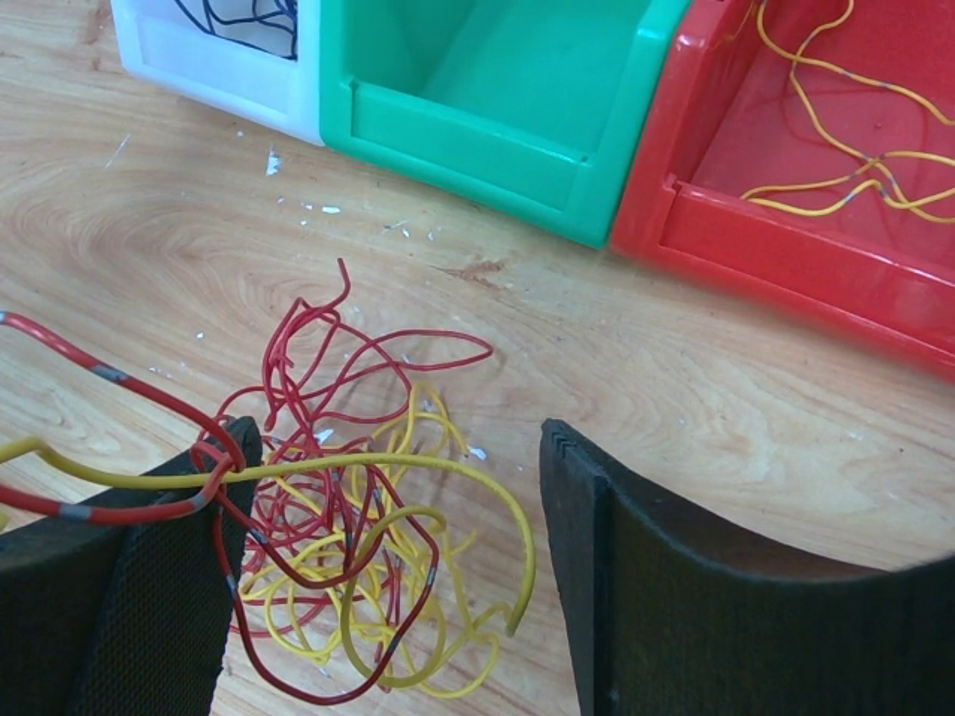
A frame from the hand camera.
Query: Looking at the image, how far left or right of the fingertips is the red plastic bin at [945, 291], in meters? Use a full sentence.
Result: The TCP must translate sideways to align with the red plastic bin at [945, 291], by 0.14 meters right.
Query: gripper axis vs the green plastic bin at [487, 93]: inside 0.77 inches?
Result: nope
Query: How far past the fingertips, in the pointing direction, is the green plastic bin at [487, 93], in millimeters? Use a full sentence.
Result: Projected onto the approach axis, the distance from the fingertips to the green plastic bin at [487, 93] comes to 179 millimeters.
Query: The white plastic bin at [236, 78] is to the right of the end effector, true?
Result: nope
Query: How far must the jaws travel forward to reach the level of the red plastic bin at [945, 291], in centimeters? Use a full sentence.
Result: Only counting the approach direction, the red plastic bin at [945, 291] is forward of the fingertip plane by 4 centimeters.
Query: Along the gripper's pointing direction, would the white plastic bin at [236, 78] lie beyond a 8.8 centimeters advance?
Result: yep
